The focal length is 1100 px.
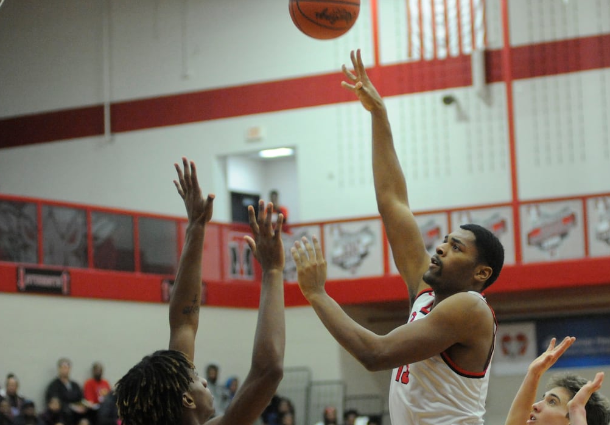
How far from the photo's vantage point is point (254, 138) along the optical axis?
2282cm

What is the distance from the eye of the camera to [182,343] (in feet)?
14.4

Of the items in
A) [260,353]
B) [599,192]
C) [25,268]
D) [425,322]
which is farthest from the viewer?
[599,192]

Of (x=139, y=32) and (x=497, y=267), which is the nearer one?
(x=497, y=267)

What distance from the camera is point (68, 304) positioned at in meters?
17.2

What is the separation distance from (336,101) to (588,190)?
5313mm

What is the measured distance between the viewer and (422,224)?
18566 mm

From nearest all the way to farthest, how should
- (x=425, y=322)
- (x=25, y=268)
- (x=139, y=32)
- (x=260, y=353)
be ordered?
(x=260, y=353) → (x=425, y=322) → (x=25, y=268) → (x=139, y=32)

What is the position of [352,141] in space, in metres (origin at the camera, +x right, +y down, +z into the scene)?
(0.95, -1.42, 21.97)

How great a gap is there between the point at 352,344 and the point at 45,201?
13380 mm

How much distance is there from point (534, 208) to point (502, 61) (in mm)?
3914

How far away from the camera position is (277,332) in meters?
3.52

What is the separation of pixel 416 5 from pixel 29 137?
9.41 metres

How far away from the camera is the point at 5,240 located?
1630 cm

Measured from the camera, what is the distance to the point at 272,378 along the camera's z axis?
11.3 ft

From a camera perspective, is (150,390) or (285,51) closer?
(150,390)

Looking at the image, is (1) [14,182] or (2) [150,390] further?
(1) [14,182]

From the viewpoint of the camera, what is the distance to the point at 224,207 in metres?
23.3

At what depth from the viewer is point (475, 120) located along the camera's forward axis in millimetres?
20967

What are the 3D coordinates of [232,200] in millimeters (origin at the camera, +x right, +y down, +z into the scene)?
(-1547, -247, 23673)

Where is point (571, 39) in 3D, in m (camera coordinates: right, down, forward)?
(4.97, -3.24, 20.51)

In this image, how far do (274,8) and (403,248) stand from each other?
18.4m

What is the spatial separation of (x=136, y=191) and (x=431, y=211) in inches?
301
